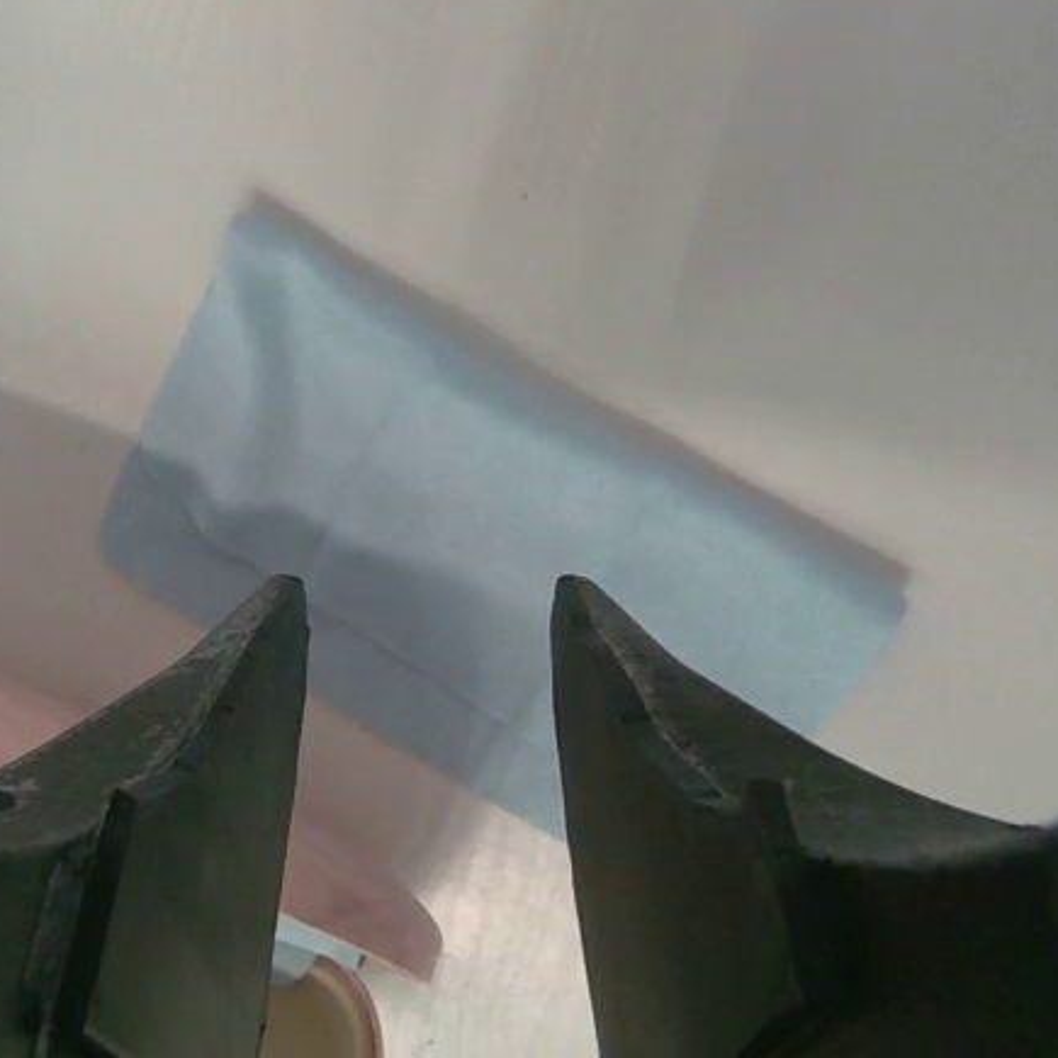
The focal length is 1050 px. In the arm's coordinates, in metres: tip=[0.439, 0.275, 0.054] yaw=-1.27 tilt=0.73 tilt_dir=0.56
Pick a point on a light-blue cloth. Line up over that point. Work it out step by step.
Light-blue cloth: pixel (368, 460)
Spot straight below the gripper: (482, 522)
Error right in the picture ~ -0.022 m
Error up in the picture ~ 0.011 m
Picture right, in the arm's axes = (cos(yaw), sin(yaw)) = (cos(-1.27), sin(-1.27)) = (0.296, -0.955)
Picture up, in the arm's axes = (-sin(yaw), cos(yaw)) = (0.955, 0.296)
Move = error right * picture right + error up * picture up = -0.022 * (0.296, -0.955) + 0.011 * (0.955, 0.296) = (0.004, 0.024) m
Goal = tip + move = (0.439, 0.275) + (0.004, 0.024) = (0.443, 0.299) m
Length of the move = sqrt(0.004**2 + 0.024**2) = 0.024 m
Lined up already (within 0.02 m)? 0.024 >= 0.02, so no
